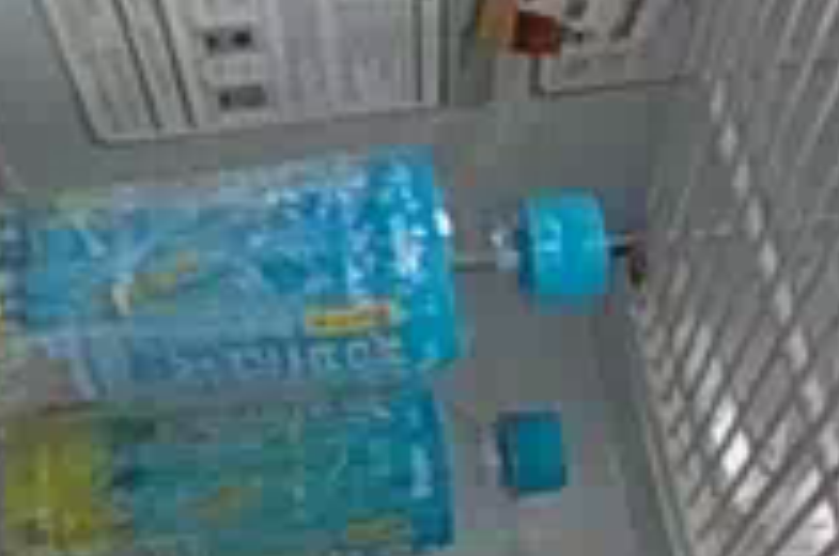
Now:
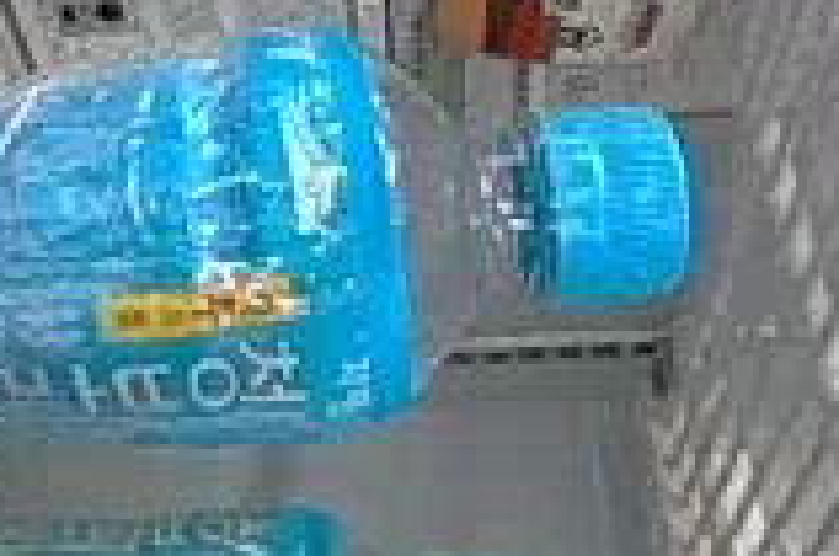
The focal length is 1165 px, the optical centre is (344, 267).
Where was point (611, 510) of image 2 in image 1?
[603, 374]
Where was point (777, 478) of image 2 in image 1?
[729, 338]
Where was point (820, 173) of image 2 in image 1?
[754, 129]
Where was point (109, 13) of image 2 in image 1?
[241, 40]
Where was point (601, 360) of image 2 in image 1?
hidden
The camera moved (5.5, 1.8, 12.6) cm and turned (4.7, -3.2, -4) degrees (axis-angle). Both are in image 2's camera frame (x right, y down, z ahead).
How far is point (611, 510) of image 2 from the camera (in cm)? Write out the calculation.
Same point in image 1: (603, 374)
Lens distortion: small
Corrected for the turn = (603, 374) rotated by (-4.7, 3.2, 4) degrees = (664, 494)
Parallax in x = 664 - 611 = 53 px
Pixels from centre = 664 - 344 = 320 px
Depth = (focal length · move right - pixels from centre · move ahead) / parallax = (1165 · 5.5 - 320 · 12.6) / 53 = (6407.5 - 4032) / 53 = 2375.5 / 53 = 44.8 cm
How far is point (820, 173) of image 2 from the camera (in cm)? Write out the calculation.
Same point in image 1: (754, 129)
Lens distortion: small
Corrected for the turn = (754, 129) rotated by (-4.7, 3.2, 4) degrees = (832, 255)
Parallax in y = 255 - 173 = 82 px
Pixels from centre = 255 - 267 = -12 px
Depth = (focal length · move down - pixels from centre · move ahead) / parallax = (1165 · 1.8 - (-12) · 12.6) / 82 = (2097 - (-151.2)) / 82 = 2248.2 / 82 = 27.4 cm
